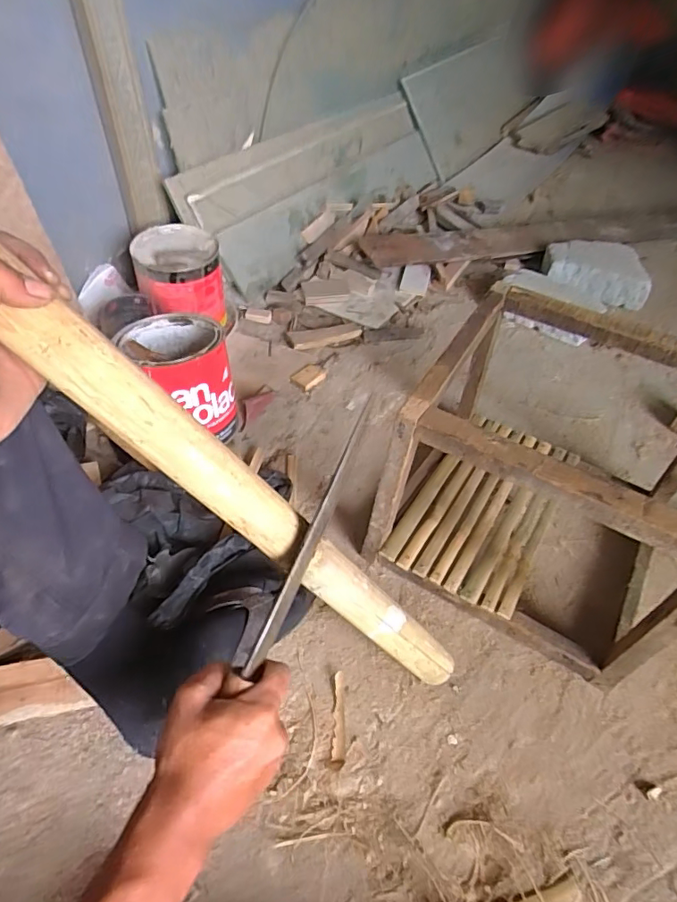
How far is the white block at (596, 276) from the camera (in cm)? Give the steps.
Opposite edges: (542, 266), (651, 280)
Actual span ≈ 24.9 cm
Apparent span = √((651 − 542)² + (280 − 266)²) = 110 px
Focal length ≈ 520 px
Distance from the camera = focal length × actual span ÷ apparent span = 520 × 24.9 ÷ 110 = 117.7 cm
